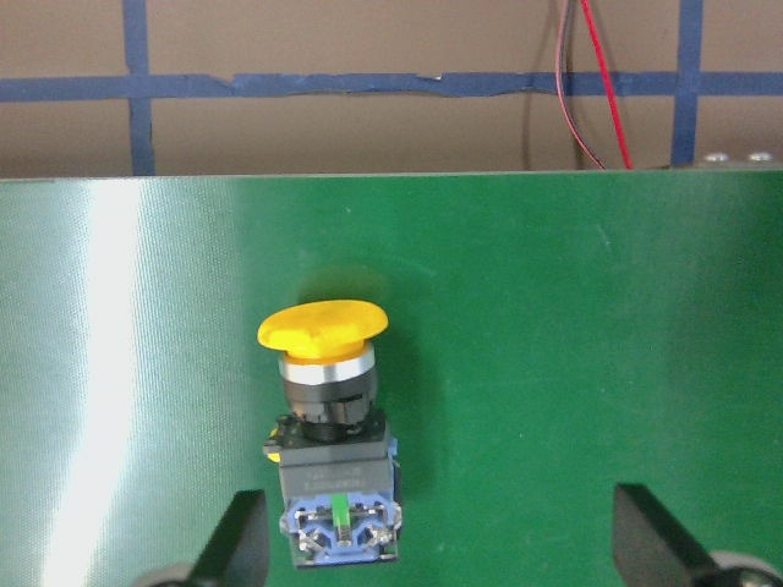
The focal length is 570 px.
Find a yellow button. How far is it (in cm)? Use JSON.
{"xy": [319, 333], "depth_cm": 16.4}
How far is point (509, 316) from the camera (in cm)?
18.8
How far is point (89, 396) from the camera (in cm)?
19.4
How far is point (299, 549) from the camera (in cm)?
17.1
